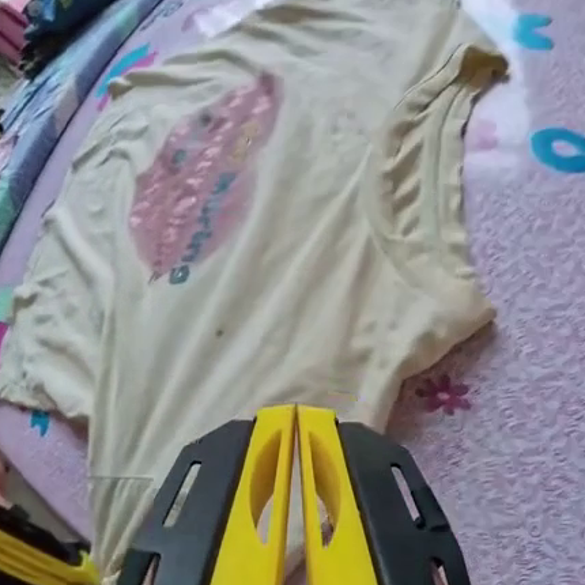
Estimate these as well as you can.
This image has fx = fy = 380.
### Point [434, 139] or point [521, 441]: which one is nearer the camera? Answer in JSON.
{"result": "point [521, 441]"}

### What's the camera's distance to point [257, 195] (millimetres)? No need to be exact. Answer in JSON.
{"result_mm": 364}

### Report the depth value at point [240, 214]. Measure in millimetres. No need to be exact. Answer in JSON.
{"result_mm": 367}

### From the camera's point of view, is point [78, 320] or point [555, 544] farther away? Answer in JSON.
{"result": "point [78, 320]"}

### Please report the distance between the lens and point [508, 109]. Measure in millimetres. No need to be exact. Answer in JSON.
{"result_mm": 292}

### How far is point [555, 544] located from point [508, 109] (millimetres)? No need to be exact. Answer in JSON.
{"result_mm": 329}

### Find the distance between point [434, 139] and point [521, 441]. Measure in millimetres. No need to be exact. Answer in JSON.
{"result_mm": 241}

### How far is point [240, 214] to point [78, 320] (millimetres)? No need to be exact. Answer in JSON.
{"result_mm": 235}

